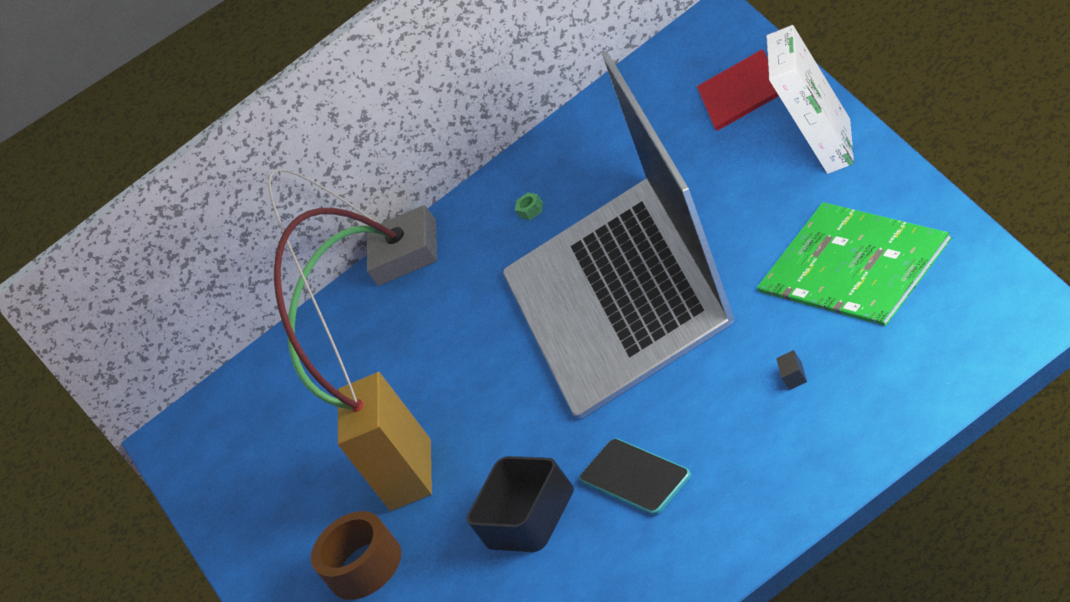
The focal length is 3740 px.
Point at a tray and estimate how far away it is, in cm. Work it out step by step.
Position in the image: (520, 503)
Endpoints: (496, 549), (544, 457)
Span in pixels = √((544 − 496)² + (549 − 457)²) = 104 px
Real span ≈ 12.7 cm
Distance = focal length × real span / span in pixels = 3740 × 12.7 / 104 = 456.7 cm
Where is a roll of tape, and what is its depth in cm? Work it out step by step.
Position in the image: (364, 568)
Endpoints: (324, 580), (387, 530)
Span in pixels = √((387 − 324)² + (580 − 530)²) = 80 px
Real span ≈ 10.0 cm
Distance = focal length × real span / span in pixels = 3740 × 10.0 / 80 = 467.5 cm
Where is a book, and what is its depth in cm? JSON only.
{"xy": [854, 263], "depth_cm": 458.9}
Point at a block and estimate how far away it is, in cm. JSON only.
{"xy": [792, 369], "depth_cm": 449.1}
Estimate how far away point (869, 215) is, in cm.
463.8
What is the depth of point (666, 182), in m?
4.65
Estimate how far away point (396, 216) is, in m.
5.07
